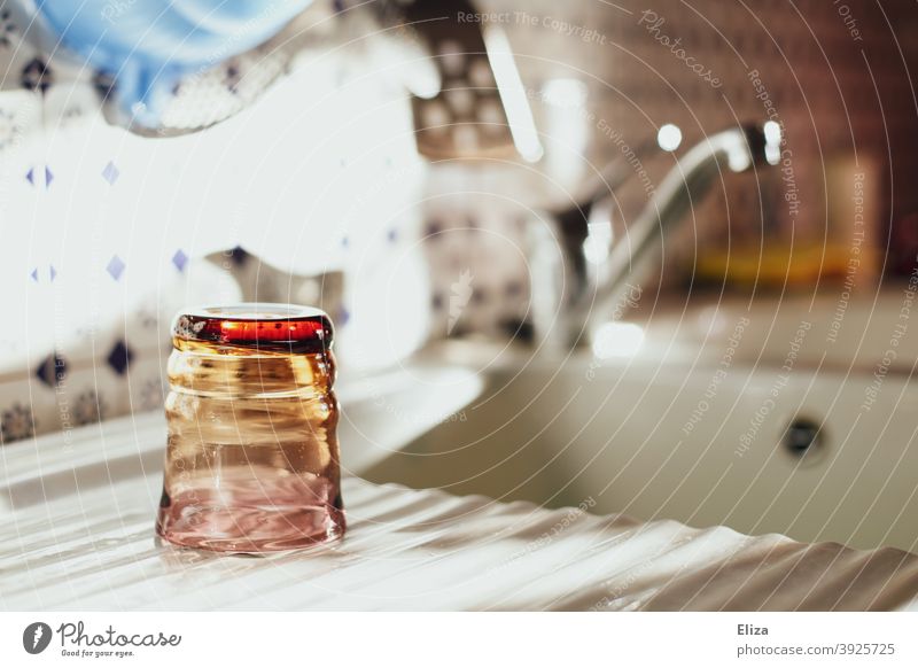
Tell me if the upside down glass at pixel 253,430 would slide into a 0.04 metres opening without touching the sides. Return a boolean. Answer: false
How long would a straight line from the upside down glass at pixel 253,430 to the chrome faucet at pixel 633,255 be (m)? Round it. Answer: 0.33 metres
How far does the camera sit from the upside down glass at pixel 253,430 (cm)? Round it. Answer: 58 centimetres
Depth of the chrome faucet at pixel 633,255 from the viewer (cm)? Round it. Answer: 84 centimetres
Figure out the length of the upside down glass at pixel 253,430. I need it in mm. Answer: 102 millimetres
